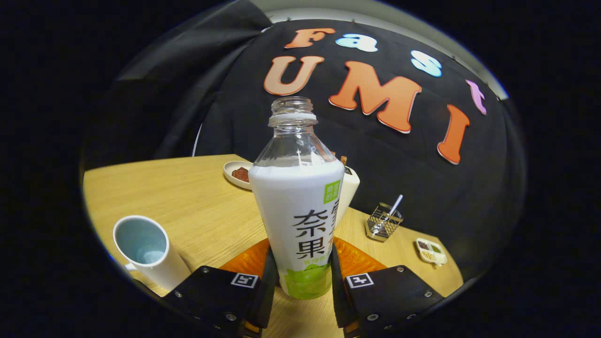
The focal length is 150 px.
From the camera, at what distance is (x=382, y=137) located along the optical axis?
532 mm

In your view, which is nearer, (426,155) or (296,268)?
(296,268)

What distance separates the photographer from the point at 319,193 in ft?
0.24

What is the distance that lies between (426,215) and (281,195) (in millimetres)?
731

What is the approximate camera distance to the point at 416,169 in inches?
19.76

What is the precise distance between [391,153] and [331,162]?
0.56m

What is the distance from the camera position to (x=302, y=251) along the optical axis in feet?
0.28

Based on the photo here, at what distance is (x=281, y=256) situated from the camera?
0.09 metres

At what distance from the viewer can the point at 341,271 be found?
7.9 centimetres

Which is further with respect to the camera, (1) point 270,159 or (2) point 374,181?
(2) point 374,181

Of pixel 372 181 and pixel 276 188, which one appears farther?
pixel 372 181

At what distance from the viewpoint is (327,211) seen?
0.08m

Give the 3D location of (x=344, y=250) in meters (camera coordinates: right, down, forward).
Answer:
(0.032, 0.070, 0.107)

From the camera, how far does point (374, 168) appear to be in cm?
56.1

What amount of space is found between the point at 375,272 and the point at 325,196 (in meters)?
0.06

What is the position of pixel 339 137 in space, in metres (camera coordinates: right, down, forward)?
(0.141, -0.174, 0.589)

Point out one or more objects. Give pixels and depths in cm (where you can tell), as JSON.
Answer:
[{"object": "wooden table", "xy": [197, 197]}, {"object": "orange coaster", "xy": [359, 260], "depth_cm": 9.0}, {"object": "white cup", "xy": [145, 249]}, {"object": "small divided dish", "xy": [431, 251]}, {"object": "white container", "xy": [350, 188]}, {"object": "uncapped clear bottle", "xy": [300, 206]}]

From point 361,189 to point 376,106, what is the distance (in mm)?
394
